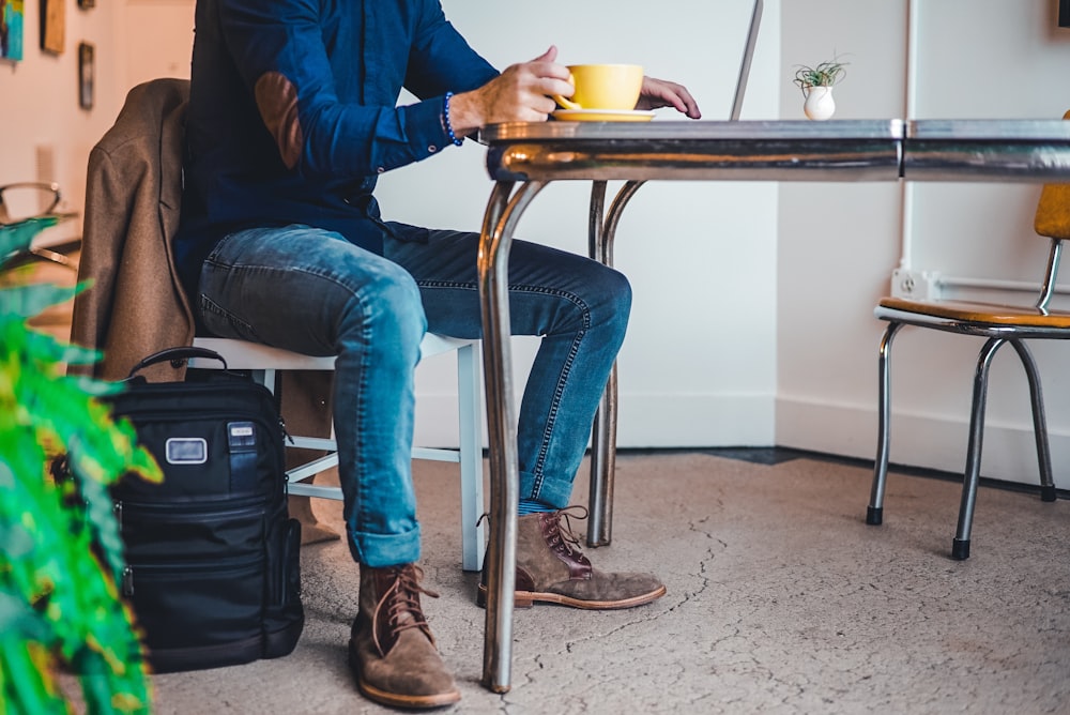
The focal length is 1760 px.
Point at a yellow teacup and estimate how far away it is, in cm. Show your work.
Pixel: (604, 87)
Edges: (553, 96), (642, 81)
Apparent size = sqrt((642 - 553)^2 + (96 - 81)^2) = 90 px
True size ≈ 12.3 cm
Distance from the camera = focal length * true size / apparent size = 1760 * 12.3 / 90 = 240.5 cm
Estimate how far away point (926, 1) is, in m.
3.801
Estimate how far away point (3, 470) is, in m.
1.495
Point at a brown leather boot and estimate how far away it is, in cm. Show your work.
Pixel: (568, 568)
Edges: (517, 549), (656, 598)
Apparent size = sqrt((656 - 517)^2 + (598 - 549)^2) = 147 px
True size ≈ 24.0 cm
Distance from the camera = focal length * true size / apparent size = 1760 * 24.0 / 147 = 287.3 cm
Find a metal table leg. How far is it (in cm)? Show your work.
Pixel: (500, 425)
Edges: (500, 181), (500, 690)
Apparent size = 690 - 181 = 509 px
True size ≈ 70.7 cm
Distance from the camera = focal length * true size / apparent size = 1760 * 70.7 / 509 = 244.5 cm
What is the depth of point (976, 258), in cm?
375.9
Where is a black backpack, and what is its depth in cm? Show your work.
Pixel: (209, 521)
Edges: (189, 348), (225, 663)
Apparent size = sqrt((225 - 189)^2 + (663 - 348)^2) = 317 px
True size ≈ 45.6 cm
Distance from the camera = focal length * true size / apparent size = 1760 * 45.6 / 317 = 253.2 cm
